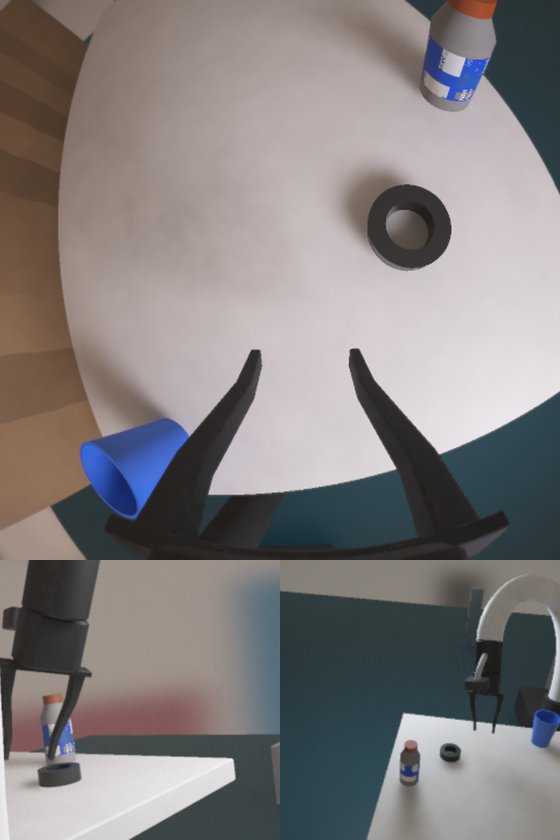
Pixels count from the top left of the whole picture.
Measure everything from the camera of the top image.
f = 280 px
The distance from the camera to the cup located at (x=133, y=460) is 147 mm.
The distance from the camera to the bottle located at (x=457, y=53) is 104 mm.
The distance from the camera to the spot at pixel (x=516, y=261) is 146 mm.
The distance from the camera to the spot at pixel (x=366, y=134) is 185 mm.
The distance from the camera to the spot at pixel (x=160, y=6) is 310 mm.
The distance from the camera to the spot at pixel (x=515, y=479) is 663 mm.
